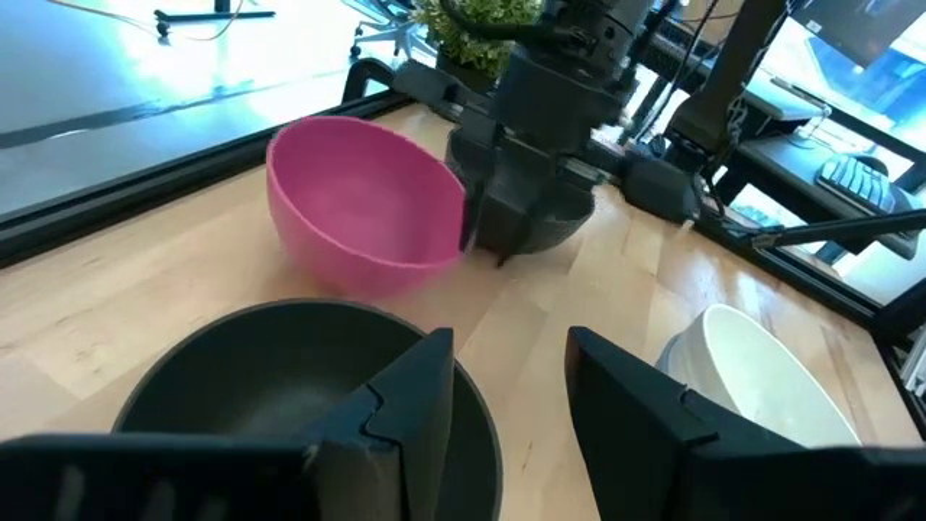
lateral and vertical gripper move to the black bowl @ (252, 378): 11.7 cm left, then 7.6 cm down.
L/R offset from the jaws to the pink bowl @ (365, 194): 9.3 cm left.
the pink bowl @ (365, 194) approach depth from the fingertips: 27.7 cm.
